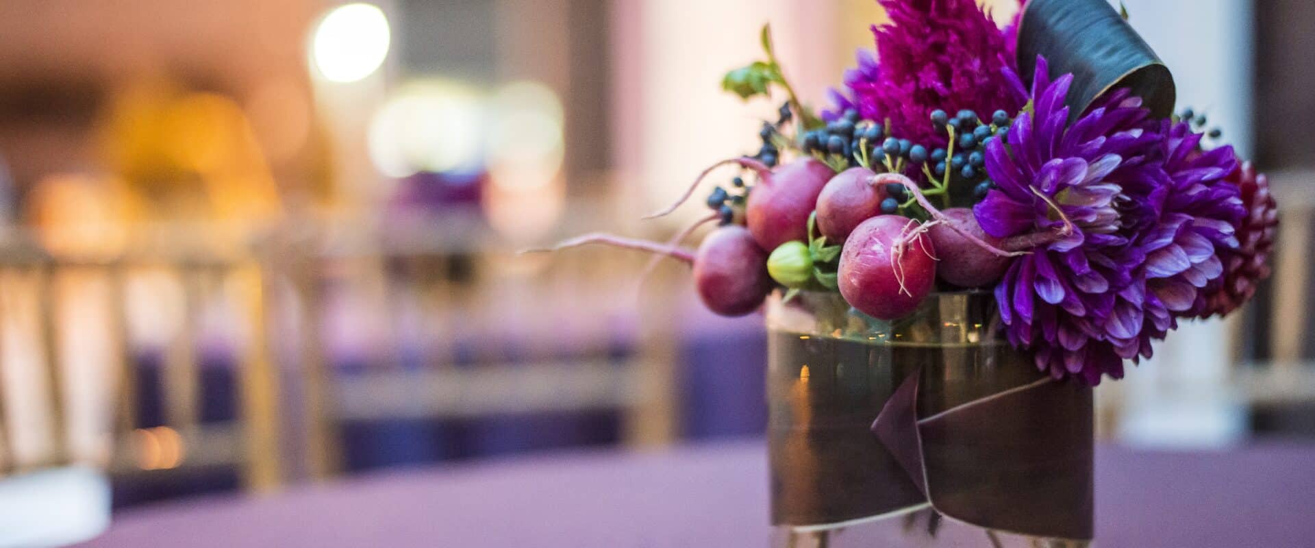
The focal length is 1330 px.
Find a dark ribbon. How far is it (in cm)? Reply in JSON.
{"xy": [1001, 456], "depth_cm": 47.2}
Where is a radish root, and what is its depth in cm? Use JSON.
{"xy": [624, 244], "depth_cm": 51.6}
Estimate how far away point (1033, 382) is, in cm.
47.7
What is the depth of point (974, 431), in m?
0.472
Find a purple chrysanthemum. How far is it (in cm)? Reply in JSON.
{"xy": [1073, 230], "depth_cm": 44.2}
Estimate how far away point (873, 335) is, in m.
0.475
